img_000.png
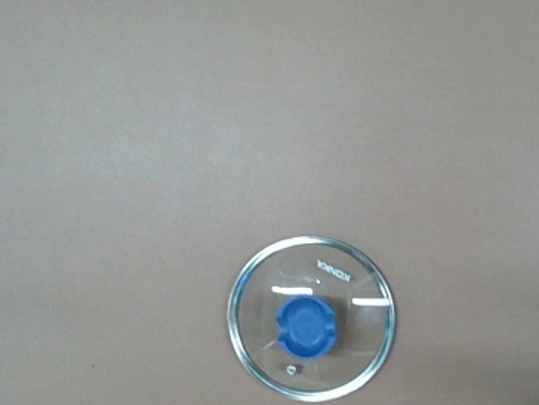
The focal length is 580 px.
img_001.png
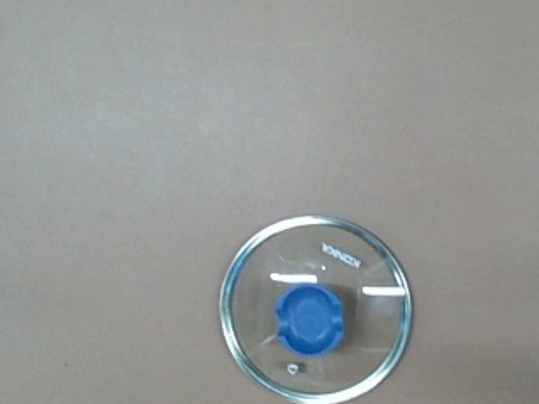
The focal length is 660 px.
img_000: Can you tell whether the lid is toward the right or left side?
right
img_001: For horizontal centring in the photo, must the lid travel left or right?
left
